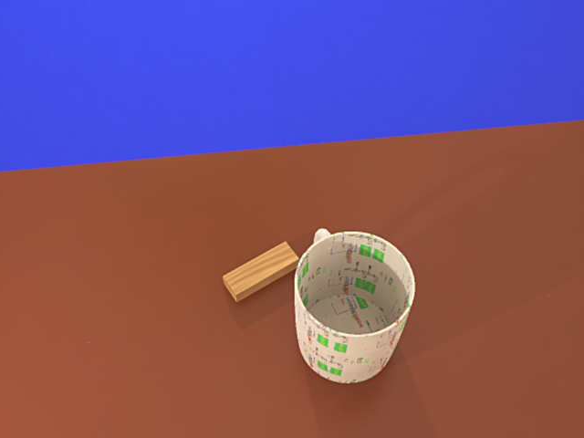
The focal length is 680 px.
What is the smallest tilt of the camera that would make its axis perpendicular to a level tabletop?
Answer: ~34 deg.
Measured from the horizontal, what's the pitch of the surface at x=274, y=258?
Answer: ~0 deg.
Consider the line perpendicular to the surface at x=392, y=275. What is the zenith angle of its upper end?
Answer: ~89 deg.
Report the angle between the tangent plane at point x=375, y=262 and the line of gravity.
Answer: ~1 deg.
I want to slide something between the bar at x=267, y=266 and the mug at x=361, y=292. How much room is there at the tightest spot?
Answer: ~2.7 cm.
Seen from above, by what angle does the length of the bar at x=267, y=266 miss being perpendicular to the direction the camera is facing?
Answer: ~34 deg.
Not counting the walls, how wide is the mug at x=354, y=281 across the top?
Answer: ~9.5 cm.
